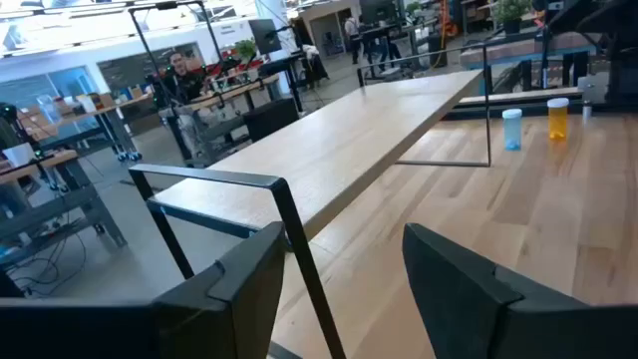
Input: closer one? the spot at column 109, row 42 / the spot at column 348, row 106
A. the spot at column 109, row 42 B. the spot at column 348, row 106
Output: B
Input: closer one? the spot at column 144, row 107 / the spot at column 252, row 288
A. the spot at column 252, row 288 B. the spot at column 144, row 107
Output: A
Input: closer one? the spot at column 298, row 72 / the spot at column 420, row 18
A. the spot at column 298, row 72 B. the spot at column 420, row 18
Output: B
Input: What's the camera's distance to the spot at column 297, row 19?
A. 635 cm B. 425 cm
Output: B
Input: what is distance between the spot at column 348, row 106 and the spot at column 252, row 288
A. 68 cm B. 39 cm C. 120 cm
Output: B
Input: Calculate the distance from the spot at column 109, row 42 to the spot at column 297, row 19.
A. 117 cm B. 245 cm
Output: B
